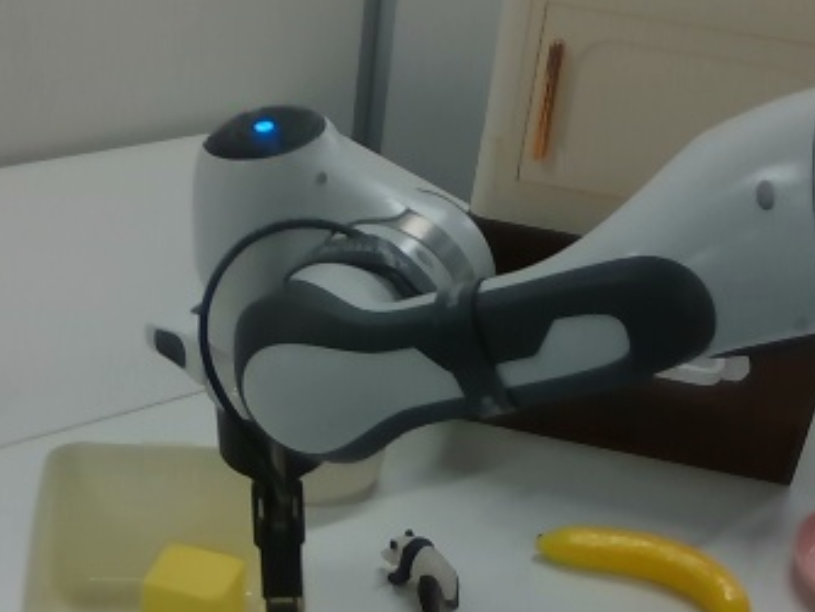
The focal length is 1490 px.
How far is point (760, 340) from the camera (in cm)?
68.5
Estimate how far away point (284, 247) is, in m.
0.826
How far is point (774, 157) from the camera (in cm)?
64.8
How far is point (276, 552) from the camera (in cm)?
95.3
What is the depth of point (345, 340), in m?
0.732
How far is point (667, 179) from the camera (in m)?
0.680
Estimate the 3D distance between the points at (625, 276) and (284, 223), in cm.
22.9
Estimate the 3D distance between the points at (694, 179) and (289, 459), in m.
0.354
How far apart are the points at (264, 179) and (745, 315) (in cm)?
27.4
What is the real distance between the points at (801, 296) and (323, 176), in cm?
27.2
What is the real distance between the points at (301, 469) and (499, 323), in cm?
28.3
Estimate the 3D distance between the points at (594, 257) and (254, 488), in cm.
36.7
